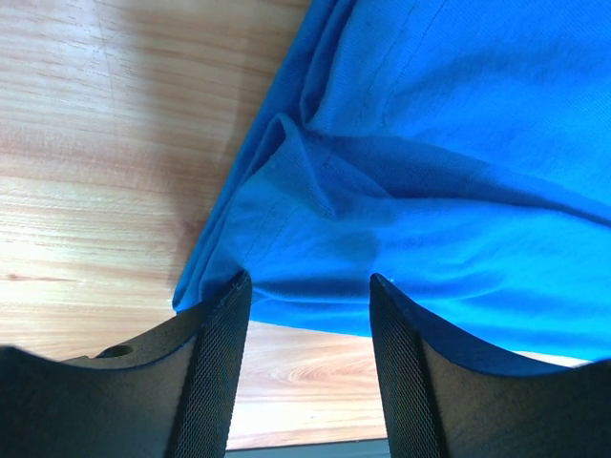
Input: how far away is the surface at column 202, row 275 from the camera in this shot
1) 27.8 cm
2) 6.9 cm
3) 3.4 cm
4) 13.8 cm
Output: 4
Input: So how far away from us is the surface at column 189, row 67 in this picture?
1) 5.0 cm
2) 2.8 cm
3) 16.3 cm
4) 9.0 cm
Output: 4
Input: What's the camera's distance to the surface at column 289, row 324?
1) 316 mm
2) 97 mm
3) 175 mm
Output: 3
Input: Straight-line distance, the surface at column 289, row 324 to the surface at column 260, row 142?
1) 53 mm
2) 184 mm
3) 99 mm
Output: 3
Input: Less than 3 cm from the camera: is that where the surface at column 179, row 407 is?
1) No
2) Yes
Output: 1
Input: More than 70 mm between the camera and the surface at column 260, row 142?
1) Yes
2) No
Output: 1
